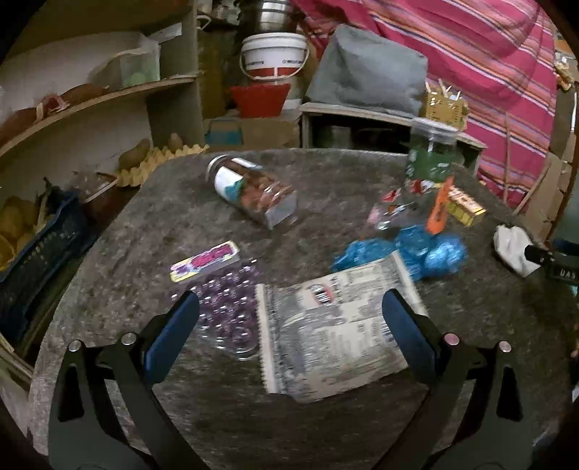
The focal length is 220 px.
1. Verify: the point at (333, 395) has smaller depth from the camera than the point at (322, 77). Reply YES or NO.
YES
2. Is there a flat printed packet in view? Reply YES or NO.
YES
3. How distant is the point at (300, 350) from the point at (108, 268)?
0.224 m or so.
